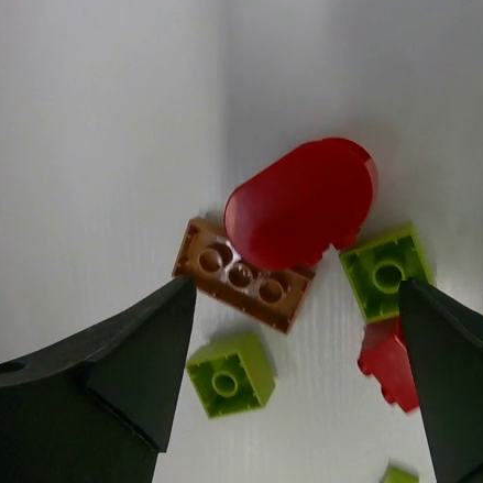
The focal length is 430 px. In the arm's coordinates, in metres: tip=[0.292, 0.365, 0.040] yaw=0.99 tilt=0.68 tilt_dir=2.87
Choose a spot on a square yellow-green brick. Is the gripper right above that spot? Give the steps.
Square yellow-green brick: at (387, 260)
Where the gripper would land: (312, 264)
Gap right in the image ≈ 0.029 m
Gap up in the image ≈ 0.001 m
Image right, in the arm's axes = (cos(yaw), sin(yaw)) = (cos(0.99), sin(0.99)) = (0.549, 0.836)
Image up, in the arm's axes = (-sin(yaw), cos(yaw)) = (-0.836, 0.549)
Move = gap right · image right + gap up · image up = 0.029 · (0.549, 0.836) + 0.001 · (-0.836, 0.549) = (0.015, 0.025) m
Goal = tip + move = (0.292, 0.365) + (0.015, 0.025) = (0.307, 0.390) m
Distance to move = √(0.015² + 0.025²) = 0.029 m
Lined up (within 0.02 m)? 0.029 ≥ 0.02, so no
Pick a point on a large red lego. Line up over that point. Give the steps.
Large red lego: at (304, 205)
Where the gripper would land: (312, 264)
Gap right in the image ≈ -0.003 m
Gap up in the image ≈ 0.024 m
Image right, in the arm's axes = (cos(yaw), sin(yaw)) = (cos(0.99), sin(0.99)) = (0.549, 0.836)
Image up, in the arm's axes = (-sin(yaw), cos(yaw)) = (-0.836, 0.549)
Move = gap right · image right + gap up · image up = -0.003 · (0.549, 0.836) + 0.024 · (-0.836, 0.549) = (-0.022, 0.011) m
Goal = tip + move = (0.292, 0.365) + (-0.022, 0.011) = (0.270, 0.376) m
Distance to move = √((-0.022)² + 0.011²) = 0.025 m
Lined up before the move (within 0.02 m)? 0.025 ≥ 0.02, so no
